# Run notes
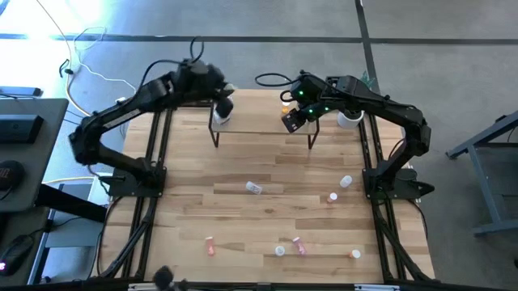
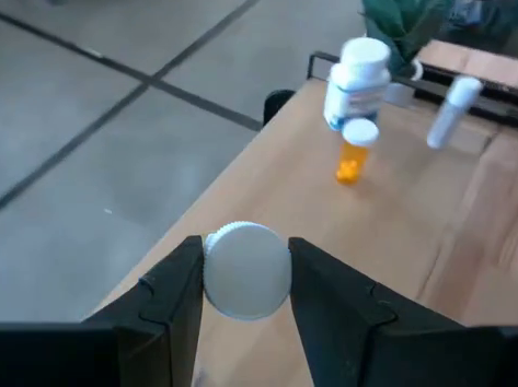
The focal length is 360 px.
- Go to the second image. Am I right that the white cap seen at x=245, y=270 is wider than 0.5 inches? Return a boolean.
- True
